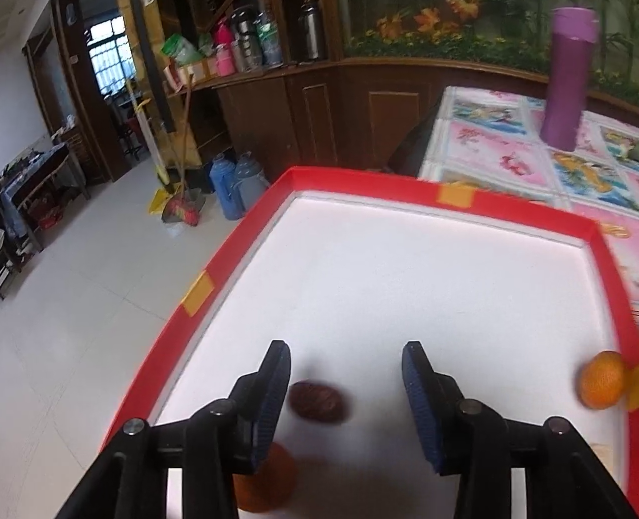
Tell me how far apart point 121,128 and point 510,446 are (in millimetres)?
4028

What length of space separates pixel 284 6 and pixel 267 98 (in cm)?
47.4

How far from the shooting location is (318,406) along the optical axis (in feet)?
0.420

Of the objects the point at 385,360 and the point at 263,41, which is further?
the point at 263,41

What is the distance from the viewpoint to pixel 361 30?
1.092 metres

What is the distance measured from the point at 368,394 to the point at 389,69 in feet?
4.326

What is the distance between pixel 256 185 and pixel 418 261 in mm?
1389

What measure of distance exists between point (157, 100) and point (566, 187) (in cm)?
208.9

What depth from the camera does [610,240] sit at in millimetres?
190

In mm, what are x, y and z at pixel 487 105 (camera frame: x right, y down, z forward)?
(295, -282, 442)

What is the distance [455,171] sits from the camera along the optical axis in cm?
28.1

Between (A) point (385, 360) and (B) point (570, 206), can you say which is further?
(B) point (570, 206)

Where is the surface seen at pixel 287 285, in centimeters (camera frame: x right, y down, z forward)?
(-2.0, 1.6, 19.2)

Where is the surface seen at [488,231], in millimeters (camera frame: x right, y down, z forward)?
(127, -22, 207)

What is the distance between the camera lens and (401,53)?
3.490 feet

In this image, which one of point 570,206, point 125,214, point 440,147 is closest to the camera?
point 570,206

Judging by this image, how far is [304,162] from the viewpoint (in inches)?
57.93

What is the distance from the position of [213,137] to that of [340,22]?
113.0cm

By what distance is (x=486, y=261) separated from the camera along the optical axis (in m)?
0.186

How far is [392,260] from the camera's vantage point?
19.7cm

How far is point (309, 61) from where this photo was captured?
4.165 feet

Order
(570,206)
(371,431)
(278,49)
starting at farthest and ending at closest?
(278,49) → (570,206) → (371,431)

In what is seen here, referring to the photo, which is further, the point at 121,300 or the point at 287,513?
the point at 121,300
